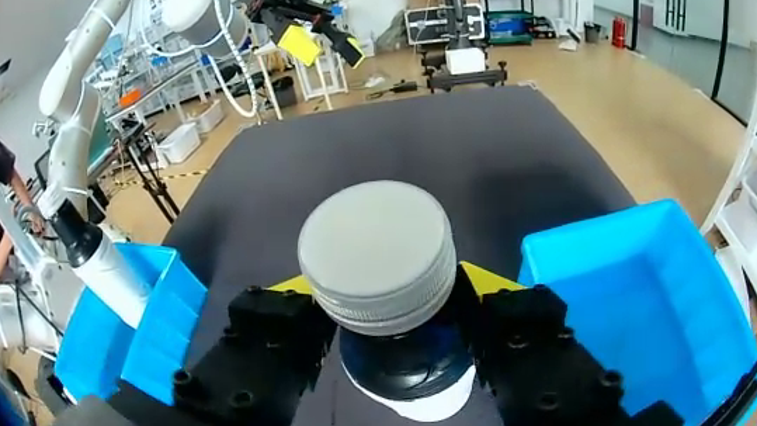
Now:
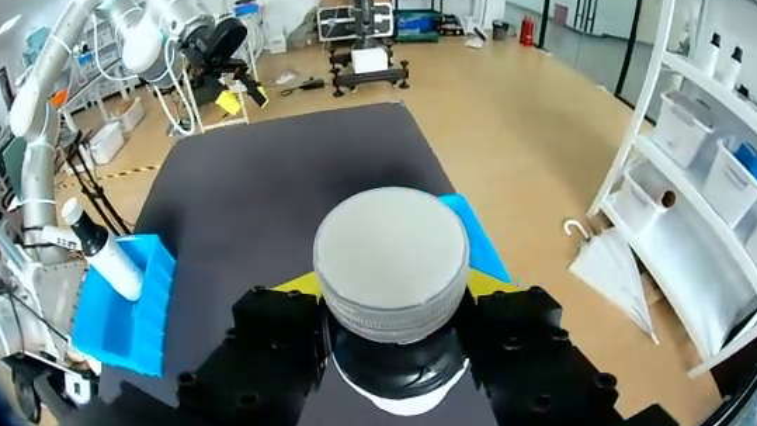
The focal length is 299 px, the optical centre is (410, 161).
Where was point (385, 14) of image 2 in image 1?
[476, 16]
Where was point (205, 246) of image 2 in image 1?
[255, 266]
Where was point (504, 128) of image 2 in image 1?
[611, 133]
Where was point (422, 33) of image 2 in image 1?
[514, 35]
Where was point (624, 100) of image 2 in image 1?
[720, 104]
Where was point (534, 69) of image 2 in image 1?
[629, 72]
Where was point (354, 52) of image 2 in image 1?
[448, 53]
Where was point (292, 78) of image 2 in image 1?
[382, 80]
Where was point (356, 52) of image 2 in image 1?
[450, 53]
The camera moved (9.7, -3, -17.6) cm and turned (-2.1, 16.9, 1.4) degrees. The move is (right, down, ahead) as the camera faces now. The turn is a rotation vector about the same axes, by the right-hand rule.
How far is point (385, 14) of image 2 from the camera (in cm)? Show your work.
Match in image 1: (476, 16)
Lens distortion: too large to triangulate
Depth by eye ~ 334.0 cm
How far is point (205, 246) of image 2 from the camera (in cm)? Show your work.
Match in image 1: (255, 266)
Lens distortion: too large to triangulate
Depth by eye ~ 41.7 cm
